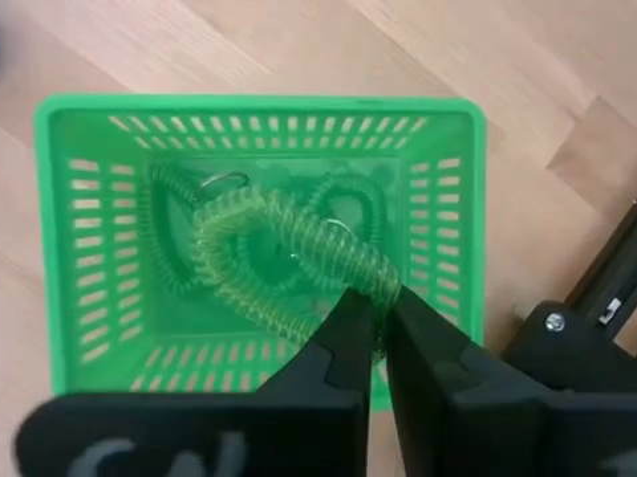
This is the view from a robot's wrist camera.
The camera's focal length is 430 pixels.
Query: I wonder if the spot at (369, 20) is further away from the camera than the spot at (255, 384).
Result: yes
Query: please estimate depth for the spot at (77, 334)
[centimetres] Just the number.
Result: 15.6
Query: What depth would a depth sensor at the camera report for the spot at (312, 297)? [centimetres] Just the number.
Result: 19.8
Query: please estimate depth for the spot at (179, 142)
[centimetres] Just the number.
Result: 18.4
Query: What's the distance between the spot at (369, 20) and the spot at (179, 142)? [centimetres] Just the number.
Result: 10.6
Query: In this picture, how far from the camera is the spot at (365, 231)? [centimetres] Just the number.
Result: 20.4
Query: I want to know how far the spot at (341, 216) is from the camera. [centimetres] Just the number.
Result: 20.3
